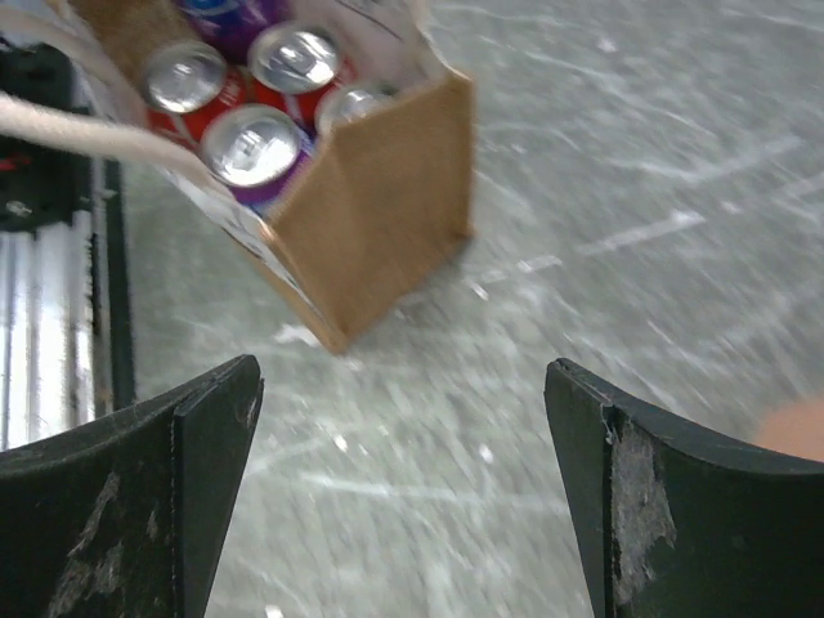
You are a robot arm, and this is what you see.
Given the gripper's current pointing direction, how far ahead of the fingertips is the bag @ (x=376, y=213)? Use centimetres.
About 14.2 cm along the axis.
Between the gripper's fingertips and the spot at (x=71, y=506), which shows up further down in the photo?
In the photo, the spot at (x=71, y=506) appears further down.
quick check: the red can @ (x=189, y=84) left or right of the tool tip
Left for the red can @ (x=189, y=84).
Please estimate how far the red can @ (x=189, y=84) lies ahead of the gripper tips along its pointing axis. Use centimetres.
21.4 cm forward.
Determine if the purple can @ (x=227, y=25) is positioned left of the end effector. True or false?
true
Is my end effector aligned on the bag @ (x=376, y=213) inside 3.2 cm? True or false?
false
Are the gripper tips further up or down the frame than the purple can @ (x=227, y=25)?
In the frame, the gripper tips appear further down.
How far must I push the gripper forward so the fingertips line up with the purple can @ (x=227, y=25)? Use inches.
I'd say 9.5 in.
